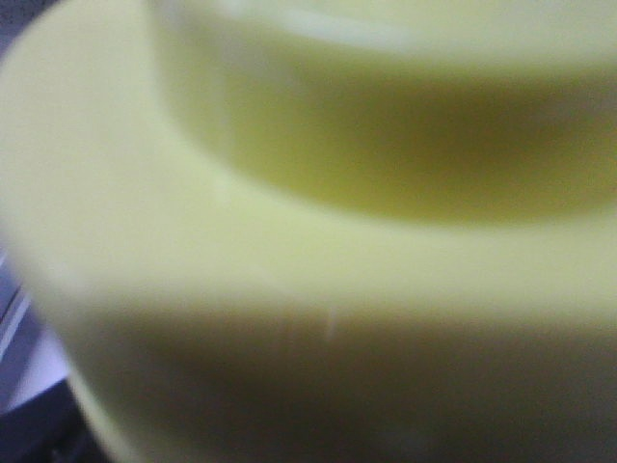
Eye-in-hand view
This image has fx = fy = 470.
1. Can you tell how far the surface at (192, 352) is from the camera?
Looks like 14.0 cm.
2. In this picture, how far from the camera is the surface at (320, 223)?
It's about 19.7 cm away.
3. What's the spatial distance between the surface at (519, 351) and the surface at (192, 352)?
roughly 10.0 cm
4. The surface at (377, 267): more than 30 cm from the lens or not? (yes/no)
No
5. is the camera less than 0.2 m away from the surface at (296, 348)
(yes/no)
Yes
